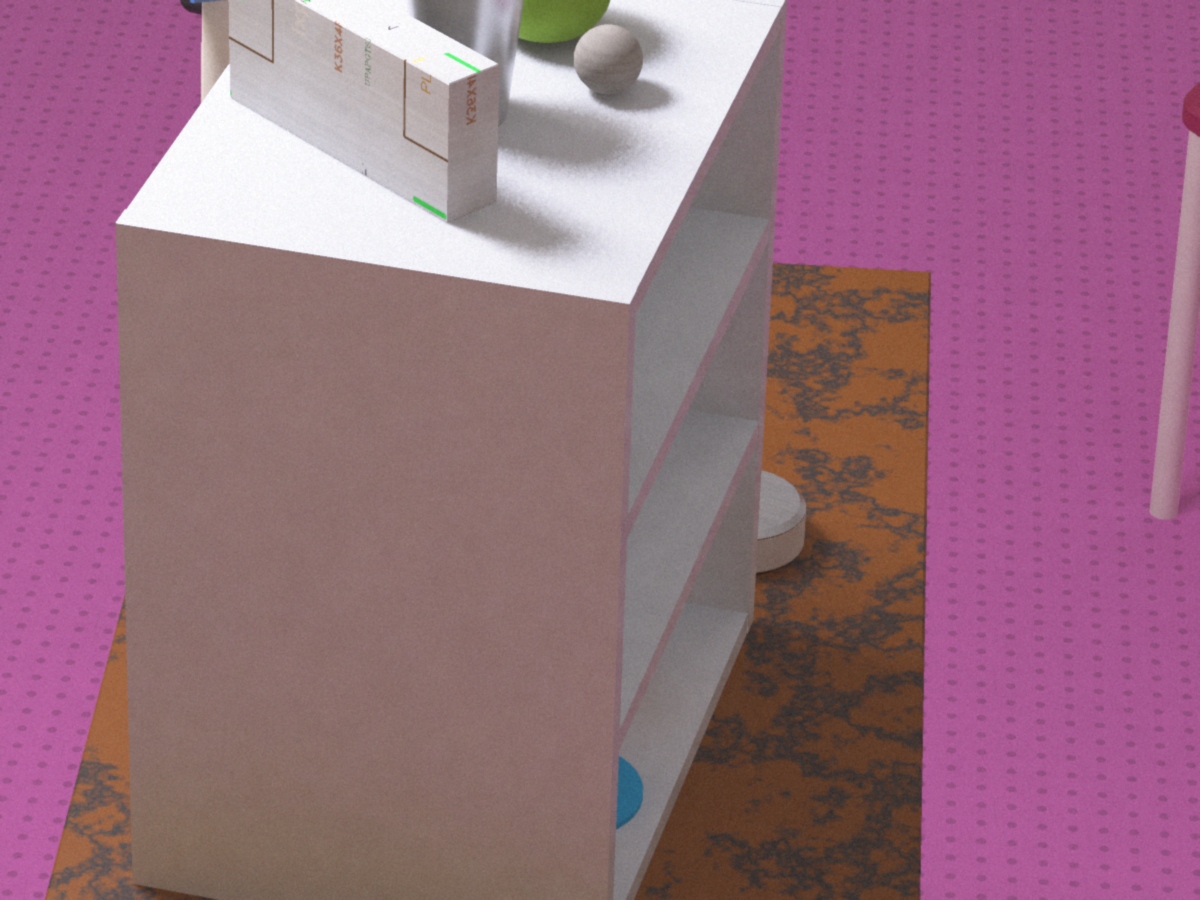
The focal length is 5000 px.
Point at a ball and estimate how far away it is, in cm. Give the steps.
Pixel: (608, 59)
Edge pixels: (574, 59), (642, 59)
Size in pixels = 642 - 574 = 68 px
True size ~ 3.9 cm
Distance from the camera = focal length * true size / size in pixels = 5000 * 3.9 / 68 = 286.8 cm
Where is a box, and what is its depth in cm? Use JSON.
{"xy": [373, 95], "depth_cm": 275.1}
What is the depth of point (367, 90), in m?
2.75
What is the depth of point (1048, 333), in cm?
528.0
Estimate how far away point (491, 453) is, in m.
2.75
